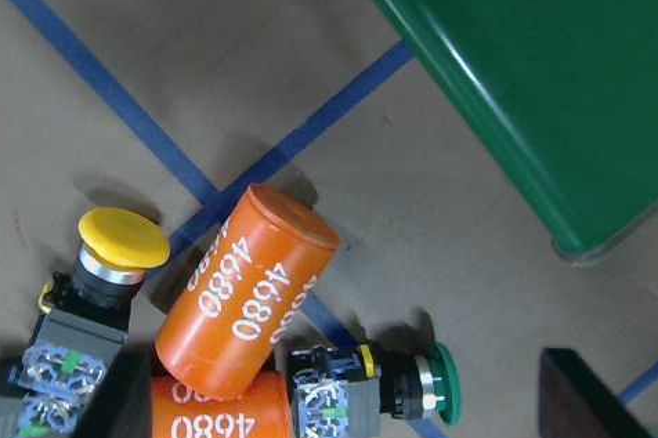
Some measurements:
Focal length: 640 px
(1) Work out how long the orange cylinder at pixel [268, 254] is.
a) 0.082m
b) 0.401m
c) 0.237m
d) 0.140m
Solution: a
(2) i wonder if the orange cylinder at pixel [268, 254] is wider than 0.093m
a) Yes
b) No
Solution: b
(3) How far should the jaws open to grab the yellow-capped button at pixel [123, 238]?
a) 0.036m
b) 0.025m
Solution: a
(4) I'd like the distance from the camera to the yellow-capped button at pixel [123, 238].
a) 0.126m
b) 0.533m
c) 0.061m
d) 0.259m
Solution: d
